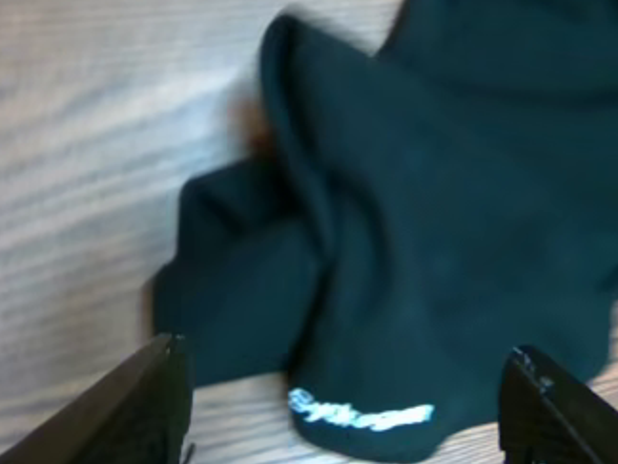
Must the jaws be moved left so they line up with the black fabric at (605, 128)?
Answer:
no
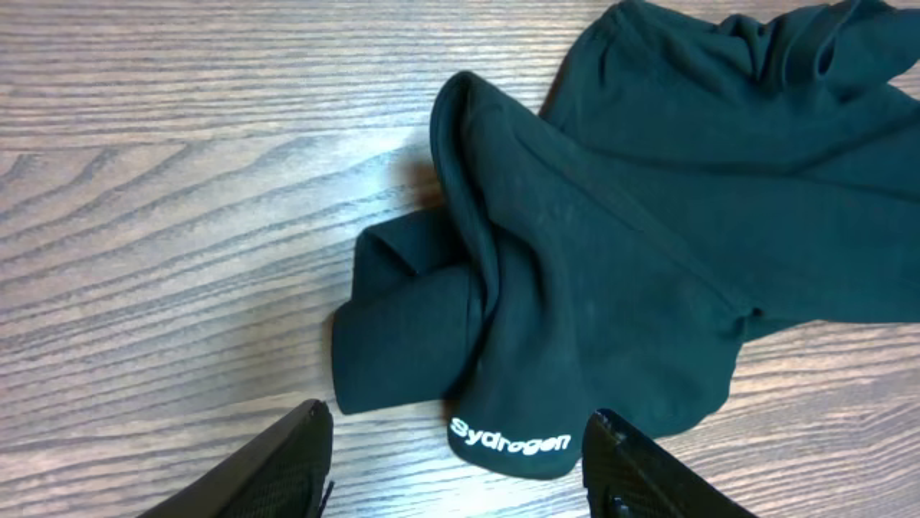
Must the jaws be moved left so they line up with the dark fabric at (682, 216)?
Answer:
no
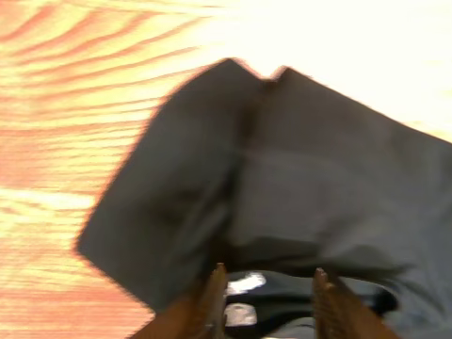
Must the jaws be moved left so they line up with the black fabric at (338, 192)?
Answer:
no
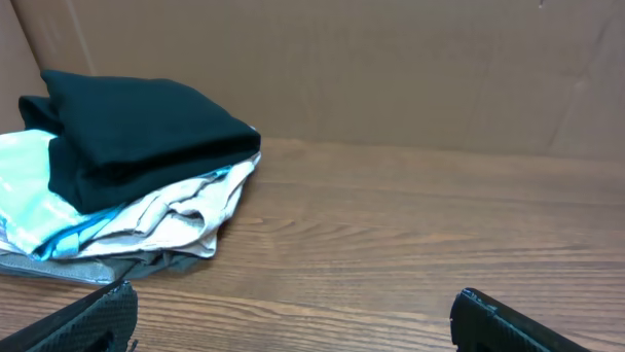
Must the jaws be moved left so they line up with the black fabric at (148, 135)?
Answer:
yes
